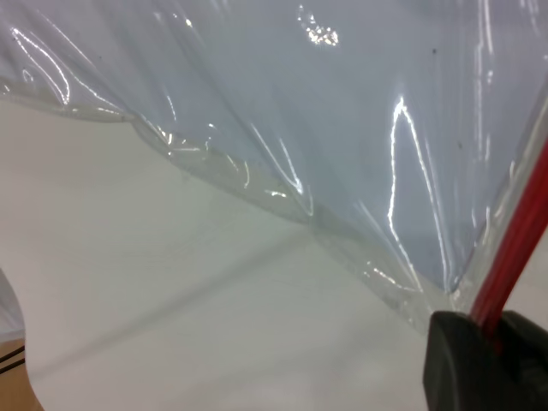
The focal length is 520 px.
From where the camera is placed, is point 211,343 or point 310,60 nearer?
point 310,60

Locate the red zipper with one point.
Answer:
(515, 248)

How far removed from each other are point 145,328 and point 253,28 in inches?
5.52

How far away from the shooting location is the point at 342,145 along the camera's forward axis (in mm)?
181

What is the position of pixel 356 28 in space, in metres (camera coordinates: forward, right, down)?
(0.164, 0.027, -0.057)

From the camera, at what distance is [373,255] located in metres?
0.20

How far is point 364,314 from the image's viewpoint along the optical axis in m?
0.21

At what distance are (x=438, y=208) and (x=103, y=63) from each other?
0.13 m

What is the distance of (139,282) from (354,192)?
103 millimetres

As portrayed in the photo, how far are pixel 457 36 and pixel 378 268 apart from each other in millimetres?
86

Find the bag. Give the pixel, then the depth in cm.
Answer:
(325, 103), 17.6 cm

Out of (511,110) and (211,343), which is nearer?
(511,110)

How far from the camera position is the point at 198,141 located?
193mm

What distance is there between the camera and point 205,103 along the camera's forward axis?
0.19 metres

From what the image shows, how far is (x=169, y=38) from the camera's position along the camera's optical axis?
0.590 ft

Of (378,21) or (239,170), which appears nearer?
(378,21)

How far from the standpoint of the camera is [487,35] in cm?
15.6

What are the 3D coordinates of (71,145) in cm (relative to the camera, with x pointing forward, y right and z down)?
(20.7, -7.8, -2.6)

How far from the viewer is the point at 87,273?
9.14 inches
